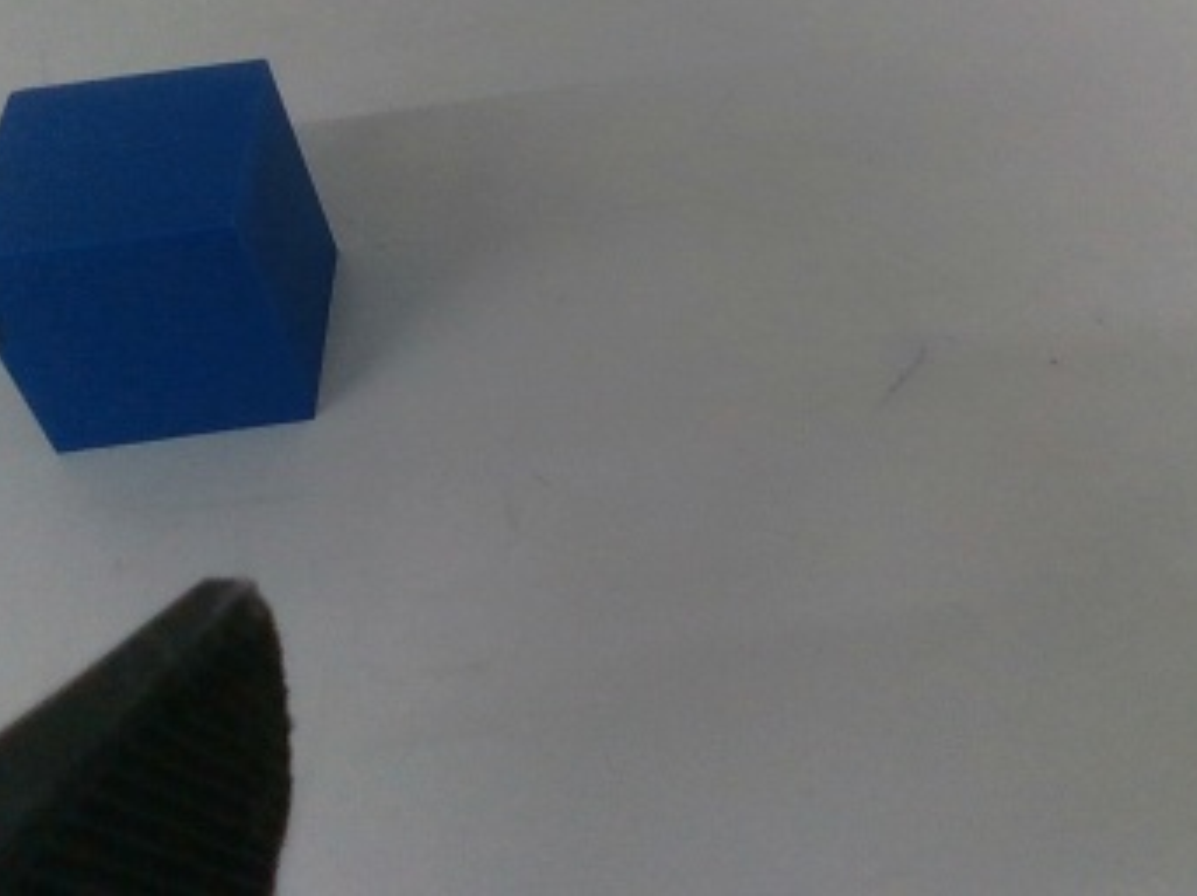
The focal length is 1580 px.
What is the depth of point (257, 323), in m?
0.290
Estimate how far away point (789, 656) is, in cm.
25.7
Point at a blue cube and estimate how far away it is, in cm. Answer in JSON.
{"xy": [141, 260], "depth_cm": 27.5}
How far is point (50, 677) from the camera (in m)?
0.269
